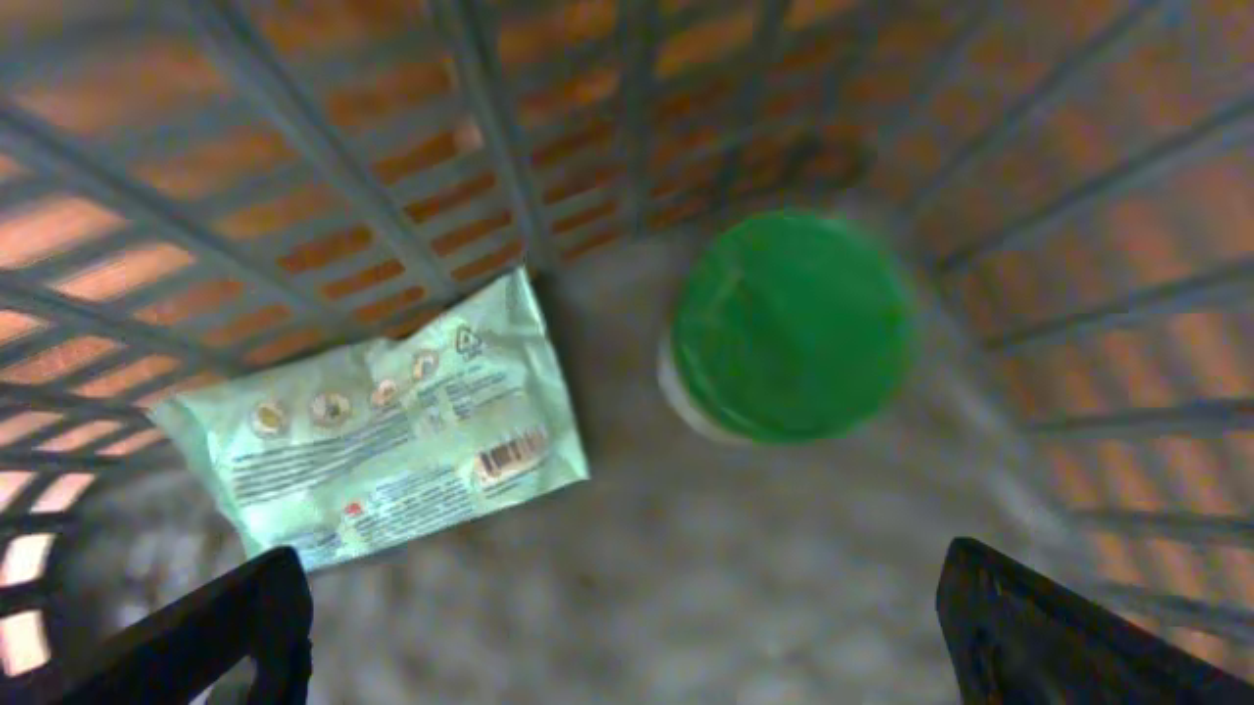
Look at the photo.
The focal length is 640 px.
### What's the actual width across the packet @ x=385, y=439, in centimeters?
It's about 7.1 centimeters across.

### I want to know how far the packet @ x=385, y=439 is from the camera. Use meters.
Depth: 0.215 meters.

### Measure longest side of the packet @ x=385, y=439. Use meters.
0.119 meters.

